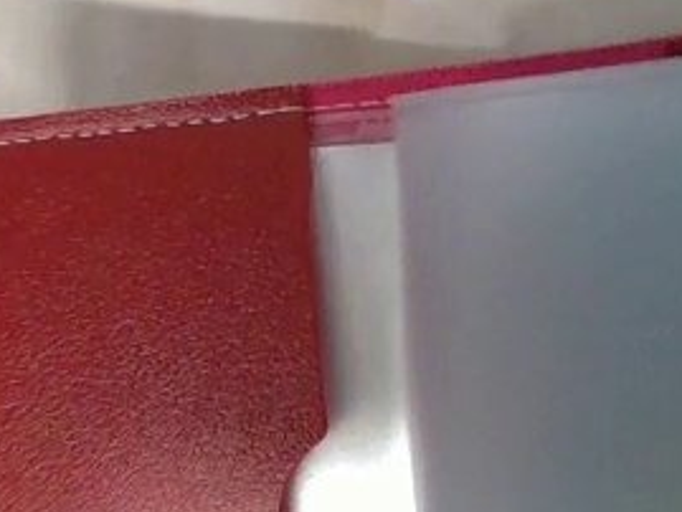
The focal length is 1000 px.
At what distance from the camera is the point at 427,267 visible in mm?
111

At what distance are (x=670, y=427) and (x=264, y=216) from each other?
5.0 cm

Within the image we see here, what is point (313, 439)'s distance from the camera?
12.0 centimetres

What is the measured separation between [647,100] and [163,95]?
0.072m

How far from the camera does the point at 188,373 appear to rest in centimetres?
12.2

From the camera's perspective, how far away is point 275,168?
115mm

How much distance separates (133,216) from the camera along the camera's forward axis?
0.120 metres

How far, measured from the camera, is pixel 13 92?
0.532 feet

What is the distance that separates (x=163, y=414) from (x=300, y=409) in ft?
0.057

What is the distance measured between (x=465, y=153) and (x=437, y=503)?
0.131 ft

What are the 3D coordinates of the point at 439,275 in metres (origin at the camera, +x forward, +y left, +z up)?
(0.110, -0.011, -0.002)

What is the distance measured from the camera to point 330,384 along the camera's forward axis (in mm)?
119

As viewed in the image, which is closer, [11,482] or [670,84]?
[670,84]

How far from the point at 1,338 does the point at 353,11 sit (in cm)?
6.0

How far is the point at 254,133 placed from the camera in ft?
0.378

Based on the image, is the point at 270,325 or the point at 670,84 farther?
the point at 270,325

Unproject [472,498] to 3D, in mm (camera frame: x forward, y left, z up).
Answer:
(111, -15, -27)

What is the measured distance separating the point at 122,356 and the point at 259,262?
0.022 metres

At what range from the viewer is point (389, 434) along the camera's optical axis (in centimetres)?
11.8

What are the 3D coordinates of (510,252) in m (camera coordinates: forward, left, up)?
(0.105, -0.018, 0.000)
